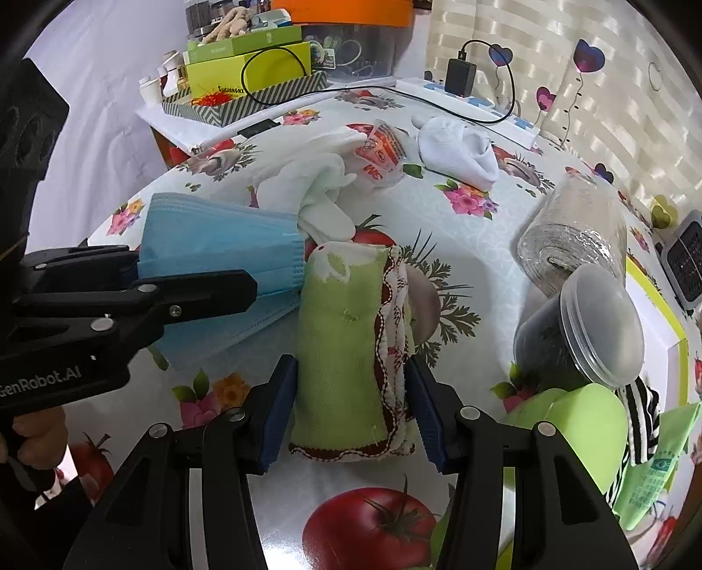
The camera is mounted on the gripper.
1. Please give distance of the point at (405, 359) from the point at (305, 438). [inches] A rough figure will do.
2 in
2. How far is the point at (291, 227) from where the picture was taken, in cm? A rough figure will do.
13 cm
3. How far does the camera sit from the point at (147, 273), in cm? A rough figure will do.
9 cm
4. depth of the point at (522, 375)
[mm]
132 mm
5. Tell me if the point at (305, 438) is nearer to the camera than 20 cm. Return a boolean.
true
